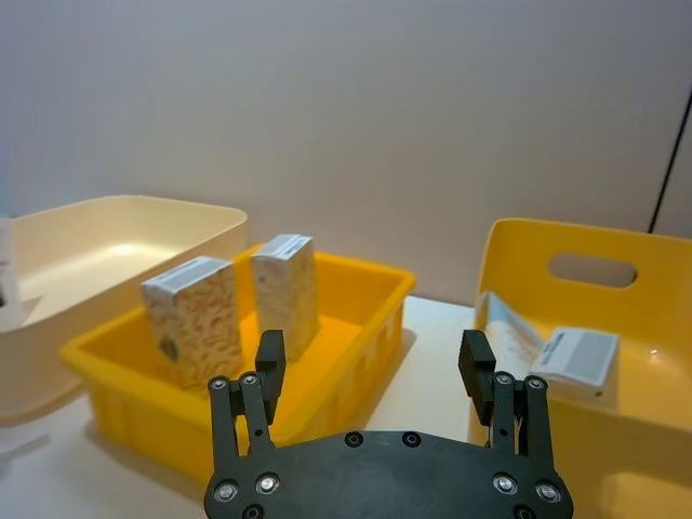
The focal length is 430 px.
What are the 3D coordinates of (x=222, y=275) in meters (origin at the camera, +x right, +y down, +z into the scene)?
(-0.096, 0.012, 0.325)

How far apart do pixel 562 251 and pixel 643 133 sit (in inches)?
5.04

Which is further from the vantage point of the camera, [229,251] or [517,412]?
[229,251]

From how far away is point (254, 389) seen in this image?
144mm

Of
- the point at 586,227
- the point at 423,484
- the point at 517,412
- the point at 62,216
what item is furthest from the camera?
the point at 62,216

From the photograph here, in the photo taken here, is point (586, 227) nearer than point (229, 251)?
Yes

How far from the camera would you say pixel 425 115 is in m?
0.450

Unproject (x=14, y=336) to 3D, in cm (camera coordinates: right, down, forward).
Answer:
(-22.4, 5.2, 28.3)

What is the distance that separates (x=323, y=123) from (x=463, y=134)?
0.521ft

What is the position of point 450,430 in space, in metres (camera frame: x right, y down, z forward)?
(0.077, 0.130, 0.319)

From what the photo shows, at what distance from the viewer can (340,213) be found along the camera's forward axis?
20.70 inches

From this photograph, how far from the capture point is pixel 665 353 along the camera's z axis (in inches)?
16.00

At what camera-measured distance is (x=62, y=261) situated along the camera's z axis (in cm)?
55.0

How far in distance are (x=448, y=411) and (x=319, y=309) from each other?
0.179m

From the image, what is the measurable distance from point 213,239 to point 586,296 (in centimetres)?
39.7

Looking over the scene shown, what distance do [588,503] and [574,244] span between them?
0.283m

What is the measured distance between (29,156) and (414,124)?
2.102ft

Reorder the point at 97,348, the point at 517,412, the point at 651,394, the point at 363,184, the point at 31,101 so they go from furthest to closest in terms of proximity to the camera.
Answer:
the point at 31,101, the point at 363,184, the point at 651,394, the point at 97,348, the point at 517,412

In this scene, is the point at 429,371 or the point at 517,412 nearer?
the point at 517,412

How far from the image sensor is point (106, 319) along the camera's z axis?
344 millimetres

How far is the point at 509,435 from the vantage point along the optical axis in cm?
13.1

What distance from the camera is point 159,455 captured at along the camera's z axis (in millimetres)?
276

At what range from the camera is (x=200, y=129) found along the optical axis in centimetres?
55.5
